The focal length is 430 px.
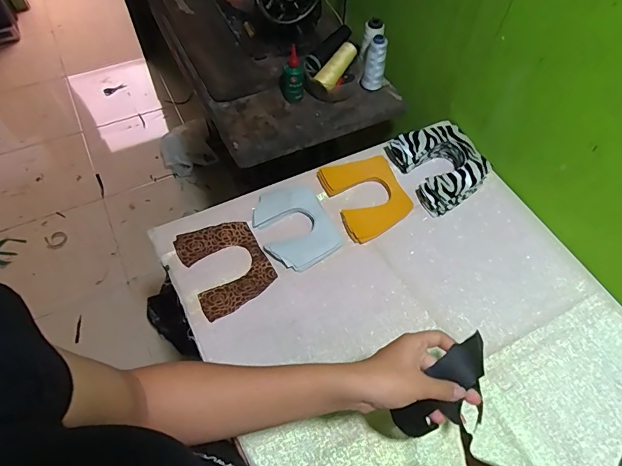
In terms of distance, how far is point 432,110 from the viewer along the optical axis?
88.5 centimetres

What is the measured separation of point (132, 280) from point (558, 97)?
1.409 metres

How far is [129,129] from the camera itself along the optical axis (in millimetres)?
1989

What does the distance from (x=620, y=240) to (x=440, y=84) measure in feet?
1.399

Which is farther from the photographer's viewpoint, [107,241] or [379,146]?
[107,241]

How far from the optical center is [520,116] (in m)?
0.713

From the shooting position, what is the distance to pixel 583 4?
0.557 metres

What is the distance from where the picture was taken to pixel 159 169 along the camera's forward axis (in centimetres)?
178.5

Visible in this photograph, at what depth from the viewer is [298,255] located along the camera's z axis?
0.695 metres

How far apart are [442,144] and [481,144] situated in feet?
0.291

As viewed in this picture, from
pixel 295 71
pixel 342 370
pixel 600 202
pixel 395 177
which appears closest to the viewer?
pixel 342 370

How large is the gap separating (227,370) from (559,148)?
60.4 cm

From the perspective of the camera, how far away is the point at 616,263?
662mm

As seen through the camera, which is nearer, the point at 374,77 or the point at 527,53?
the point at 527,53

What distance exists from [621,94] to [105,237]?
1.596 m

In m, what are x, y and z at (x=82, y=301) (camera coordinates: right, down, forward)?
(-0.809, 0.241, 1.519)

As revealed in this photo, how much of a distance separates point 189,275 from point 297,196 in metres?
0.226

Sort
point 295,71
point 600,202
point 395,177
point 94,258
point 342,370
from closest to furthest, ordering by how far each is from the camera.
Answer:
point 342,370
point 600,202
point 395,177
point 295,71
point 94,258

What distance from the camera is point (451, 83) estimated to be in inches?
32.19

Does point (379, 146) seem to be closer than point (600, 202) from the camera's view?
No

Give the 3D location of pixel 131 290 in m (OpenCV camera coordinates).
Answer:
(-0.639, 0.205, 1.524)

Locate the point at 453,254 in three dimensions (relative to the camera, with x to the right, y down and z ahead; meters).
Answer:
(0.238, 0.035, 0.710)

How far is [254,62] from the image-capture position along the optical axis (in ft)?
3.170
